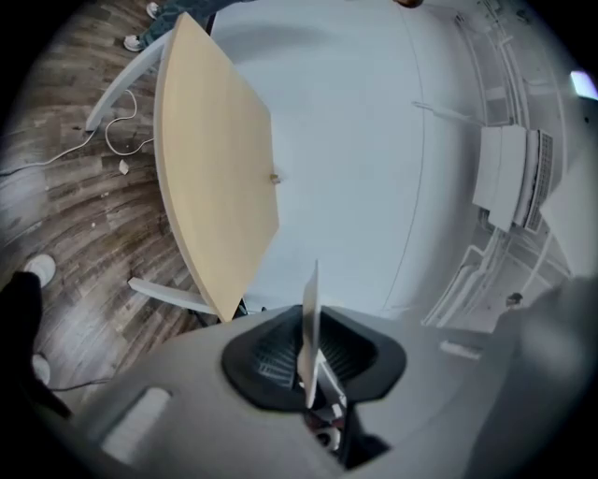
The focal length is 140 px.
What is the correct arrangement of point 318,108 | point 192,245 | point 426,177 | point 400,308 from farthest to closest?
point 400,308
point 426,177
point 318,108
point 192,245

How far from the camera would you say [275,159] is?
103.9 cm

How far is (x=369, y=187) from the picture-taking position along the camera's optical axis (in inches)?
44.28

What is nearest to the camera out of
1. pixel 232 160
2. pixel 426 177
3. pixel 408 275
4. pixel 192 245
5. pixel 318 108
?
pixel 192 245

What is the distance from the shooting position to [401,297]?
175.5cm

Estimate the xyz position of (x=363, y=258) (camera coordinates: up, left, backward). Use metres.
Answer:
(-0.227, -0.648, -1.451)

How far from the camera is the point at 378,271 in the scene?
1.53 meters

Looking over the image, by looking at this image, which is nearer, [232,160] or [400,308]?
[232,160]

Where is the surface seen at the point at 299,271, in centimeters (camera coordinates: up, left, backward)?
(-37.9, 4.0, -153.9)

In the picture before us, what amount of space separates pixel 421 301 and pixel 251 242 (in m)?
2.74

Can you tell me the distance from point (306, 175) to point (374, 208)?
2.213 ft

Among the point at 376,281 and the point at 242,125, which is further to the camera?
the point at 376,281

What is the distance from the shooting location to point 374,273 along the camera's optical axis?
1.55 meters

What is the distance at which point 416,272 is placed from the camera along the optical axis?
1554mm

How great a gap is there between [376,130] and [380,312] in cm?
238.4

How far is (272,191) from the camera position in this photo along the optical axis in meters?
1.05

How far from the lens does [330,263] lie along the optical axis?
1.48m

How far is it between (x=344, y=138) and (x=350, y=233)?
0.83m

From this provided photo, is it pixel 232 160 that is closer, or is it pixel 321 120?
pixel 232 160

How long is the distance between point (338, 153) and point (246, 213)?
0.87 m

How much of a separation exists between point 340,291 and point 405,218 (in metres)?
1.13

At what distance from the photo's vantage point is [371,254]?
142.3 centimetres

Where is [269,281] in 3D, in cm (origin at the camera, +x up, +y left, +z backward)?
(-52.0, 40.0, -162.0)
